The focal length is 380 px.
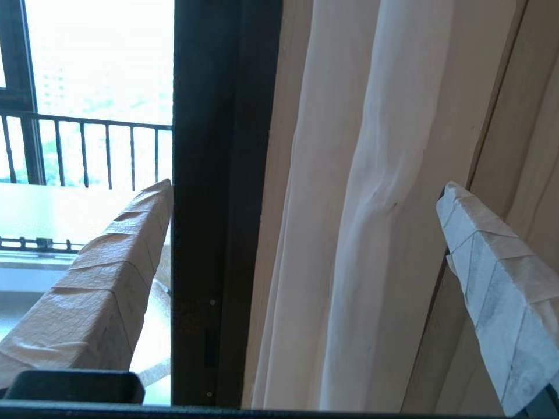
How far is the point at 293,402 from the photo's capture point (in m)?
0.392

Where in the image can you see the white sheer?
[368,233]

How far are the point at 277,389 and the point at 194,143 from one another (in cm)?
29.4

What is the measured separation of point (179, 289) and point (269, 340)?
7.35 inches

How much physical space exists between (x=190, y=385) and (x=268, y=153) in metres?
0.386

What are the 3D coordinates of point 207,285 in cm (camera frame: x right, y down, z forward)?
(-9.9, 10.6, 51.5)

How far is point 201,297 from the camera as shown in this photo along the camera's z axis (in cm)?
52.3

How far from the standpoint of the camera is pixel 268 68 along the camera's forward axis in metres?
0.420

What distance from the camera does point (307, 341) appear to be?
14.73 inches

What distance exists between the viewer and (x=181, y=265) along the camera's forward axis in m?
0.512

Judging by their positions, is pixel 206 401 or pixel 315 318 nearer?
pixel 315 318

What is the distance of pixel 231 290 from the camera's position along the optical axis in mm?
492

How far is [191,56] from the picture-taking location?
427mm

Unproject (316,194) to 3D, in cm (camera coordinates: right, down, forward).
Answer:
(3.2, -1.2, 32.8)

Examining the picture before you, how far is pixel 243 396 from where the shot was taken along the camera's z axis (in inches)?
21.31

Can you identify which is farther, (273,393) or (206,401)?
(206,401)

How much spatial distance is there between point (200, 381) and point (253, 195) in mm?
315
